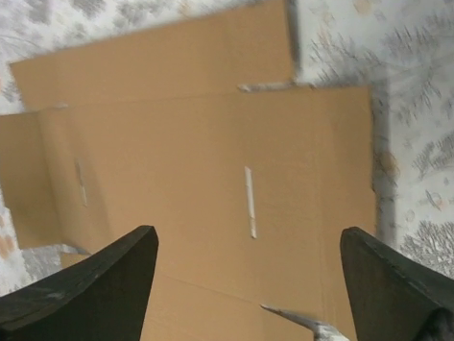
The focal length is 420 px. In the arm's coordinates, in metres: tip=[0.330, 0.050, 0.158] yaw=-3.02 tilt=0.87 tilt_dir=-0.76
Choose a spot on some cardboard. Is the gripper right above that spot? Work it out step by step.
Cardboard: at (174, 153)
Going straight down, the gripper lands at: (392, 167)
Offset right in the picture ≈ -0.200 m
Offset up in the picture ≈ -0.010 m (as if seen from straight overhead; perspective puts the point's pixel above the landing spot)
Picture right, in the arm's axes = (cos(yaw), sin(yaw)) = (cos(-3.02), sin(-3.02)) = (-0.993, -0.121)
Picture up, in the arm's axes = (-sin(yaw), cos(yaw)) = (0.121, -0.993)
Move = offset right × picture right + offset up × picture up = -0.200 × (-0.993, -0.121) + (-0.010) × (0.121, -0.993) = (0.197, 0.034) m
Goal = tip + move = (0.330, 0.050) + (0.197, 0.034) = (0.527, 0.084) m
Distance to move = √(0.197² + 0.034²) = 0.200 m
Lined up (within 0.02 m)? 0.200 ≥ 0.02, so no
